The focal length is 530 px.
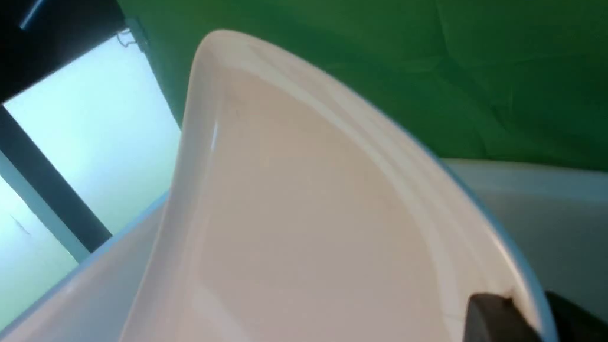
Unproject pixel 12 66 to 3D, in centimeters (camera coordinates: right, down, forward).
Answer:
(-34.8, -12.5, 65.9)

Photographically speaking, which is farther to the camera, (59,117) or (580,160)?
(59,117)

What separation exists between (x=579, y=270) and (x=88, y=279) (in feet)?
1.110

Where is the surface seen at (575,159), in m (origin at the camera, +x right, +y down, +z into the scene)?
(0.153, -0.007, 0.300)

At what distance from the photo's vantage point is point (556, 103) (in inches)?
11.17

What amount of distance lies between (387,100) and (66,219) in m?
1.716

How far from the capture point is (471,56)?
0.967 ft

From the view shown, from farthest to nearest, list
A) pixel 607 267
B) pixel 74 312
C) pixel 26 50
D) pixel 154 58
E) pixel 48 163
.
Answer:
pixel 48 163
pixel 26 50
pixel 154 58
pixel 74 312
pixel 607 267

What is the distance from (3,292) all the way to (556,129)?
1.954 metres

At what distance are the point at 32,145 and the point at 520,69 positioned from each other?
177.5 cm

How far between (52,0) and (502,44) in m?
0.603

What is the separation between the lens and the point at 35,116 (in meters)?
1.849

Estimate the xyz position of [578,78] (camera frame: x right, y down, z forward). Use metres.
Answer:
(0.137, -0.046, 0.267)

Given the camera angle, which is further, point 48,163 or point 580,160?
point 48,163

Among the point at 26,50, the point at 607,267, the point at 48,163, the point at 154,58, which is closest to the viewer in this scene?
the point at 607,267

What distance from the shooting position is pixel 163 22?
17.37 inches

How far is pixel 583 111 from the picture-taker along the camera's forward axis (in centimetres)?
27.8

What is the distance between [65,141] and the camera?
190.9 centimetres

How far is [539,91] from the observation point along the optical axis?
284mm

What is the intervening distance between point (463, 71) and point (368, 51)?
61 mm

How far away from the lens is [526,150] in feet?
1.040

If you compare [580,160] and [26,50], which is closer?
[580,160]

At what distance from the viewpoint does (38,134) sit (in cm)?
185.2
